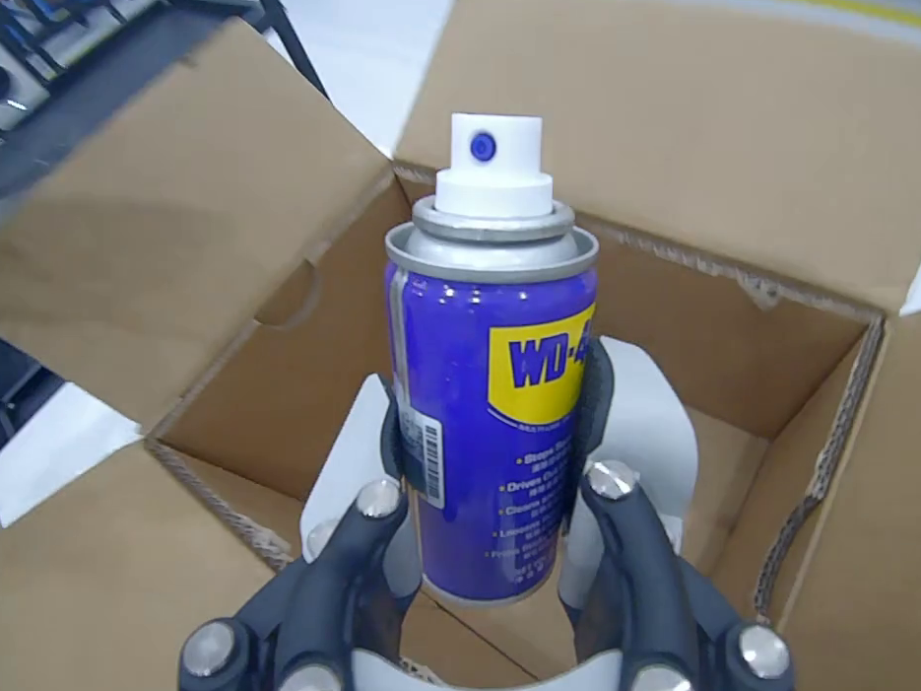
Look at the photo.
* **the blue spray can measured width (millimetres):** 39
